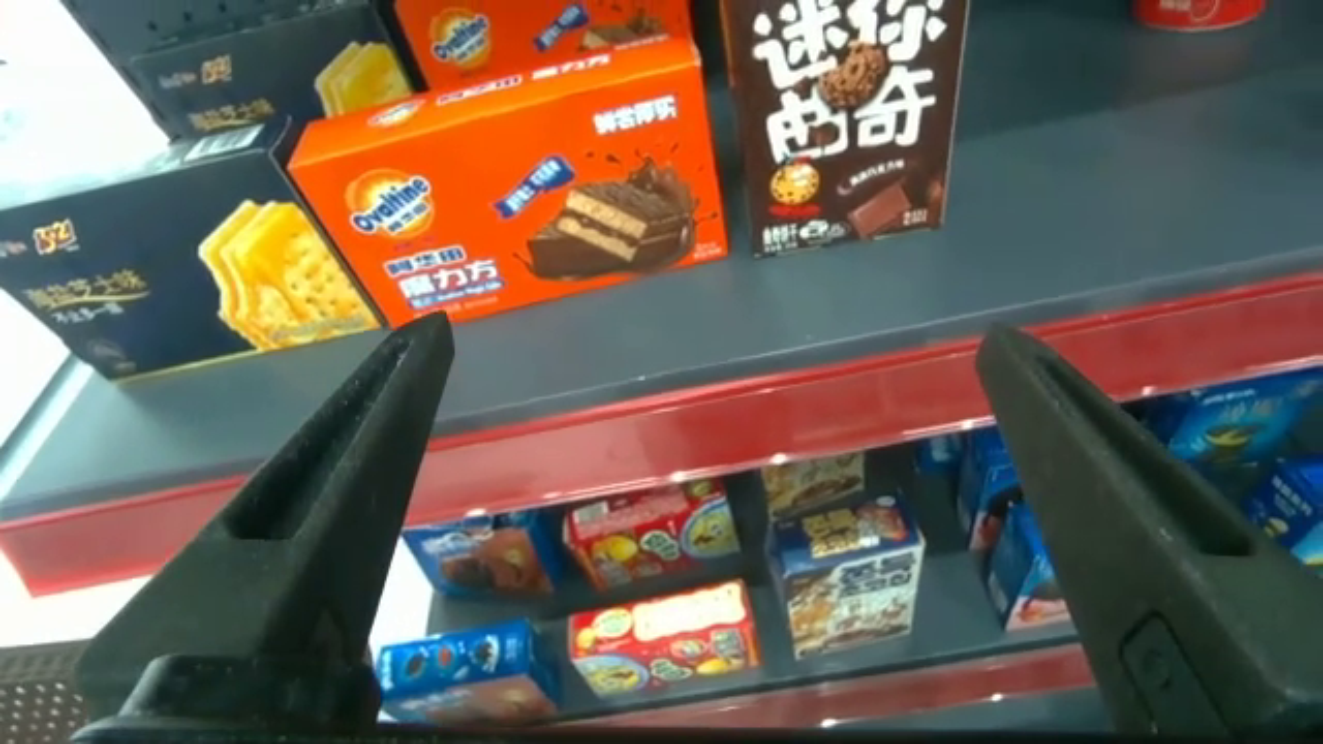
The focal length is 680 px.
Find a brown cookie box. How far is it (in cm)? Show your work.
Location: (848, 114)
Endpoints: (741, 128), (954, 128)
Span in pixels = 954 - 741 = 213 px
Real span ≈ 9.3 cm
Distance = focal length × real span / span in pixels = 680 × 9.3 / 213 = 29.7 cm
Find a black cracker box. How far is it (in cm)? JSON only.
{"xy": [168, 269], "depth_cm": 32.1}
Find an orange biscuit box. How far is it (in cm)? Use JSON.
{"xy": [517, 197], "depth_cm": 29.5}
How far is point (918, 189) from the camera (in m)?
0.308
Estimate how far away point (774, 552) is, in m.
0.508
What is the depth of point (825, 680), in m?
0.587
